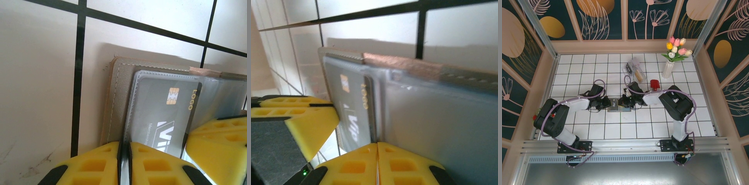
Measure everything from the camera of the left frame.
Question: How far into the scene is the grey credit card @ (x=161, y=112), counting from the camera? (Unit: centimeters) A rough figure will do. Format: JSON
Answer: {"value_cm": 10}

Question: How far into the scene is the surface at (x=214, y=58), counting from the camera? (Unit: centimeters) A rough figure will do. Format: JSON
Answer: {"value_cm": 13}

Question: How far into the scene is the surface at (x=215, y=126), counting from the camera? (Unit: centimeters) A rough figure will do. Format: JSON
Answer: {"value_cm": 12}

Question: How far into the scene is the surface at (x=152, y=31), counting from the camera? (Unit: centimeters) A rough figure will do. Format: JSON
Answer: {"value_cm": 9}

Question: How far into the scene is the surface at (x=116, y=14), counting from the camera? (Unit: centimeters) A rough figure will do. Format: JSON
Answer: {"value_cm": 8}

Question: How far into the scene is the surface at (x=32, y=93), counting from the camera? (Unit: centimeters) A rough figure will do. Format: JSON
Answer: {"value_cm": 7}

